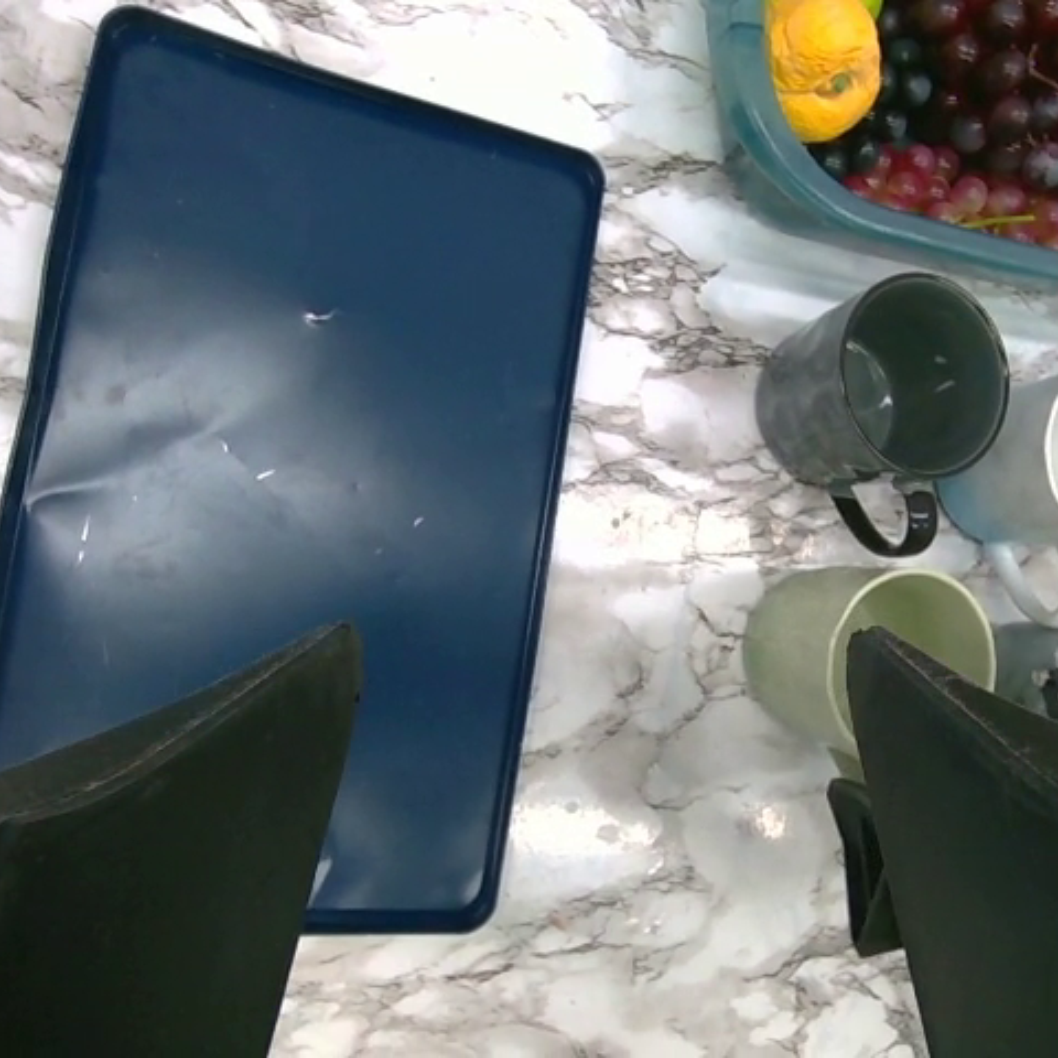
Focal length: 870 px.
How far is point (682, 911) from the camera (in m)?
0.427
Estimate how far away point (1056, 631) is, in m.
0.432
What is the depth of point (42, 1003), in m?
0.072
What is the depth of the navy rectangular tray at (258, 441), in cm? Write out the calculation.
Real span ≈ 21.8 cm
Edge pixels: (19, 434), (553, 527)
Apparent span = √((553 - 19)² + (527 - 434)²) = 542 px
Depth = focal length · real span / apparent span = 870 · 21.8 / 542 = 35.0 cm
